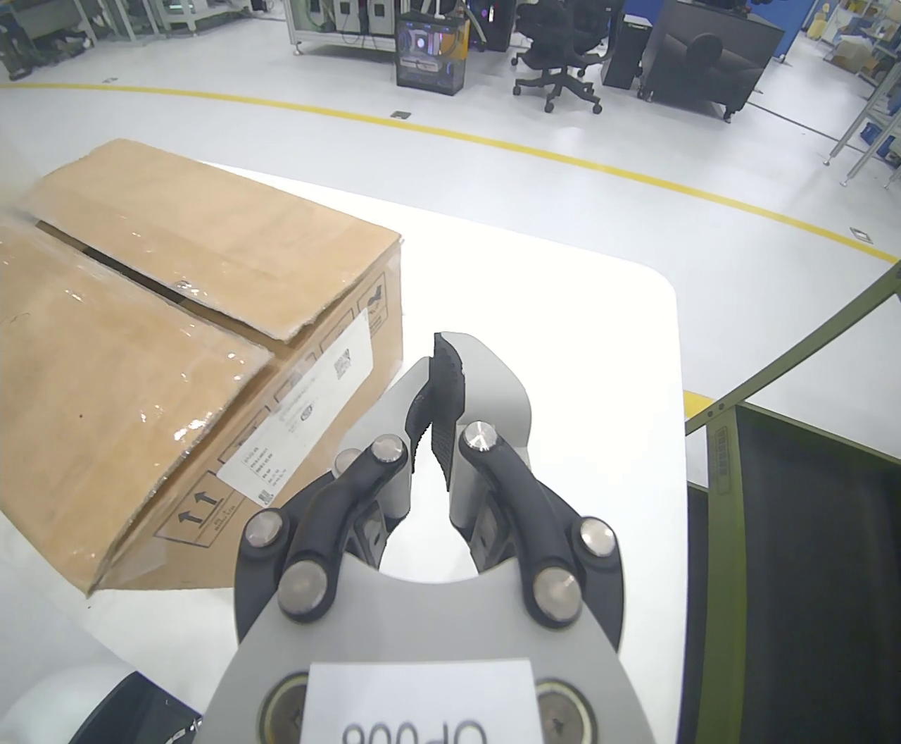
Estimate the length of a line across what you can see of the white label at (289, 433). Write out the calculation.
True size: about 12.6 cm
Edges: (240, 492), (370, 339)
Size in pixels = sqrt((370 - 240)^2 + (492 - 339)^2) = 201 px
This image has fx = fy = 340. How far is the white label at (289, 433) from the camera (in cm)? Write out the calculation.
Depth = focal length * true size / size in pixels = 340 * 12.6 / 201 = 21.3 cm
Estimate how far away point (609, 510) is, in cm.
28.9
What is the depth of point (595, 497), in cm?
29.5
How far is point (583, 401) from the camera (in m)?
0.349
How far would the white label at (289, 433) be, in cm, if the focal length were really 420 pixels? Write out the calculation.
Depth = focal length * true size / size in pixels = 420 * 12.6 / 201 = 26.3 cm
